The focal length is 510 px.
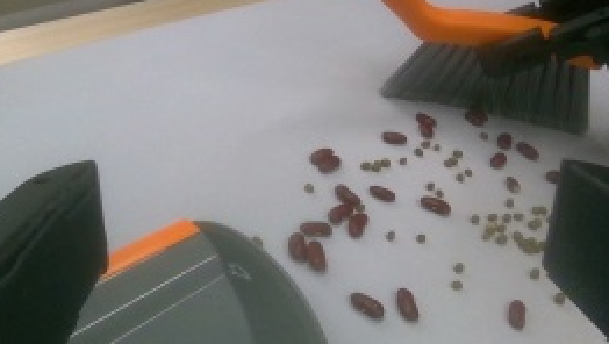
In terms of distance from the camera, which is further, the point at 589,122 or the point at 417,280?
the point at 589,122

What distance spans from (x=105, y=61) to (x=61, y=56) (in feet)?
0.11

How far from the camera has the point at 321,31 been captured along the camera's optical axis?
17.75 inches

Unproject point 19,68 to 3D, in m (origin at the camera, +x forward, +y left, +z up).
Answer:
(0.346, 0.204, 0.074)

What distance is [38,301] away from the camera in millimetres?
68

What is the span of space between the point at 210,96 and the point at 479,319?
21.9 cm

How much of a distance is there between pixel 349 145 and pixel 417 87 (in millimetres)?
99

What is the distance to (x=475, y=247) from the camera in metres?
0.27

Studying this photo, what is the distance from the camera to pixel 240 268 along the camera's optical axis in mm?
219

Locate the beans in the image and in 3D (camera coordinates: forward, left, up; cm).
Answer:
[433,210], at (28.3, -7.0, -2.1)

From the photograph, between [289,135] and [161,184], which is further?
[289,135]

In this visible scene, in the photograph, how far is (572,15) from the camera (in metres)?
0.32

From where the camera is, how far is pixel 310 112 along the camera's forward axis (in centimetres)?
34.5

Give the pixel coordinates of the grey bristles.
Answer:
(491, 87)

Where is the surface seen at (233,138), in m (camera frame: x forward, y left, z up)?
(0.313, 0.045, 0.021)

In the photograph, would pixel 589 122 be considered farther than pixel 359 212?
Yes

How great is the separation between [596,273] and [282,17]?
1.390 ft

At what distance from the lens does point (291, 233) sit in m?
0.26

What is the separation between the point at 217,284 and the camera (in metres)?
0.22
